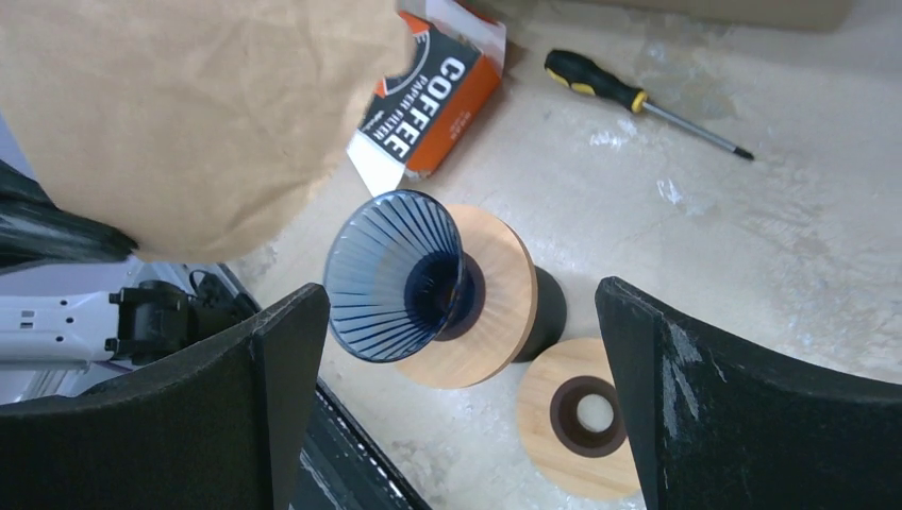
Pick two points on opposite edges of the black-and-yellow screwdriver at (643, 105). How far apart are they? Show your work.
Physical size ≈ 19.8 cm
Endpoints: (547, 57), (753, 160)
Size in pixels = √((753 - 547)² + (160 - 57)²) = 230 px
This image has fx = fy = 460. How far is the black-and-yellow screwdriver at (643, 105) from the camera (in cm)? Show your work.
Distance = focal length × physical size / size in pixels = 460 × 19.8 / 230 = 39.6 cm
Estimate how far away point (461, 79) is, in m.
0.443
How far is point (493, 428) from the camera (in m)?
0.418
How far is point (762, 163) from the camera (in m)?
0.356
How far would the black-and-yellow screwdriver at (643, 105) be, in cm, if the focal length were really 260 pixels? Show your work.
Distance = focal length × physical size / size in pixels = 260 × 19.8 / 230 = 22.4 cm
